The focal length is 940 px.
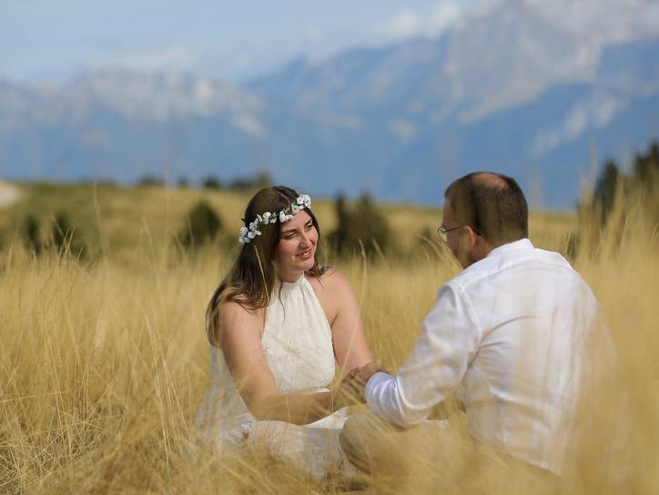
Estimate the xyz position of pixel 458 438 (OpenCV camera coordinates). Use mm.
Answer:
(377, 557, 2761)

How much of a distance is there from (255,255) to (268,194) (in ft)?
0.93

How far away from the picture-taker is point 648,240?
4.36 metres

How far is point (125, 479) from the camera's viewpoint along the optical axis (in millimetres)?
2932

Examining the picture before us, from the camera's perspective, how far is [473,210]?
2865mm

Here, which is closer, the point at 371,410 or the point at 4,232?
the point at 371,410

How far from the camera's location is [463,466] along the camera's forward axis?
2.55 m

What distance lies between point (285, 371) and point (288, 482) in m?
1.03

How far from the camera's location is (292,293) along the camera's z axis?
4089mm

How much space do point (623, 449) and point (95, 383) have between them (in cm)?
264

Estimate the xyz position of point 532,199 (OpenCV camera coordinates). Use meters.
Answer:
(0.93, -0.22, 4.33)

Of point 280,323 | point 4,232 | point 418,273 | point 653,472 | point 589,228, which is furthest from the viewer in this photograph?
point 4,232

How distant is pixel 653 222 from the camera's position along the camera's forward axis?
4.85m

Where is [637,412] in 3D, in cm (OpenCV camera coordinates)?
(69, 37, 212)

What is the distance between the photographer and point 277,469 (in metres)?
3.18

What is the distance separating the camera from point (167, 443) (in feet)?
10.4

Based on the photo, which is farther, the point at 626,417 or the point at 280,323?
the point at 280,323

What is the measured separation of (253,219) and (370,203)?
977 inches

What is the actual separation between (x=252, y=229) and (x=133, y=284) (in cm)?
312

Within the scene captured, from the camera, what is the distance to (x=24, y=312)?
4424 millimetres

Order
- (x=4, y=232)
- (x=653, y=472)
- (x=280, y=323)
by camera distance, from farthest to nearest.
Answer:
(x=4, y=232)
(x=280, y=323)
(x=653, y=472)

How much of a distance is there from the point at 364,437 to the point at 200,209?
26.3 metres

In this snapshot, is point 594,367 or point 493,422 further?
point 493,422
